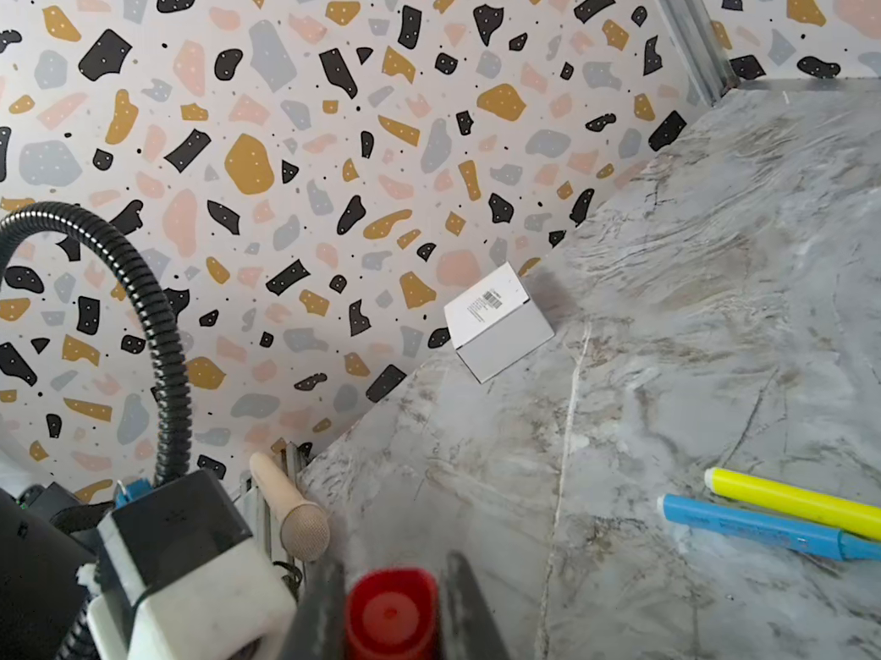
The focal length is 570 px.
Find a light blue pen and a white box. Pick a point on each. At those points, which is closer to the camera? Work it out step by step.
Light blue pen: at (806, 536), depth ≈ 30.4 cm
White box: at (497, 321), depth ≈ 57.1 cm
Depths: 30.4 < 57.1
Closer: light blue pen
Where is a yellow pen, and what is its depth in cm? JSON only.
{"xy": [863, 519], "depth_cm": 29.5}
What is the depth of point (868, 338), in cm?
37.5
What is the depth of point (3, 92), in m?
0.606
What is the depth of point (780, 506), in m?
0.327
